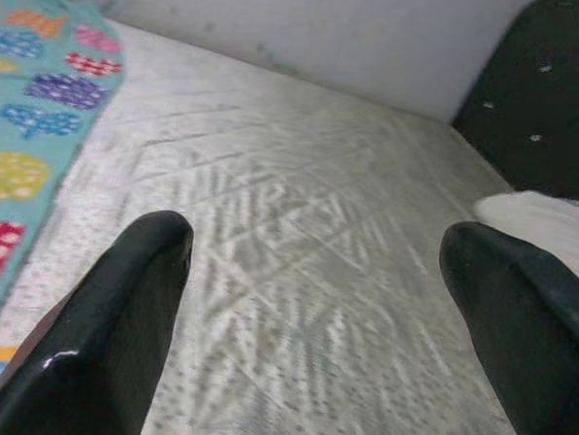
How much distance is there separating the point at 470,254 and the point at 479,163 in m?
1.457

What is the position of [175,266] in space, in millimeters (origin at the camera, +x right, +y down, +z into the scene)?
(-26, 11, 90)

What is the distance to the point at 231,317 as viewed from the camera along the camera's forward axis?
0.518 m

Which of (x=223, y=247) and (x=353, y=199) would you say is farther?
(x=353, y=199)

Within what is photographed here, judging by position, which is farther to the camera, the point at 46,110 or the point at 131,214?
the point at 46,110

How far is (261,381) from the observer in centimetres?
46.3

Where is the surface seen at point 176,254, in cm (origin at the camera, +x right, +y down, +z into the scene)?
(-2.6, 0.9, 9.0)

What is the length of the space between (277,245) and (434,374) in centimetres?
30.5

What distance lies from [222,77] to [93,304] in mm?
1224

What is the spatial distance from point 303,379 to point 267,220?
299 millimetres

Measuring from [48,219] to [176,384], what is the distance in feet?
0.973

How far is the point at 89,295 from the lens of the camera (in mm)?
65

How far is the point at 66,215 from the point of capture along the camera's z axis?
55.9 centimetres

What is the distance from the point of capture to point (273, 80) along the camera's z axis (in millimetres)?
1343

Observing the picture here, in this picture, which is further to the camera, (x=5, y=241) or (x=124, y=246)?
(x=5, y=241)

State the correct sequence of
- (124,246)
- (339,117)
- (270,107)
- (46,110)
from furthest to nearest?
1. (339,117)
2. (270,107)
3. (46,110)
4. (124,246)

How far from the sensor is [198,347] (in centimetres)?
46.9

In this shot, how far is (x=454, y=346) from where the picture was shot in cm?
61.8

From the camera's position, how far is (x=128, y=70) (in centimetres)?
100.4

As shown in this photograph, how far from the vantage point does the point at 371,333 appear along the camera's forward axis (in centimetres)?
58.0

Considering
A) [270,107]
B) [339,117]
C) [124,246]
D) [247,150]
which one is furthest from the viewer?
[339,117]

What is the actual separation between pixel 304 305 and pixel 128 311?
0.527m

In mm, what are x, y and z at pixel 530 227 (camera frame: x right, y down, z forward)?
(542, 23, 877)
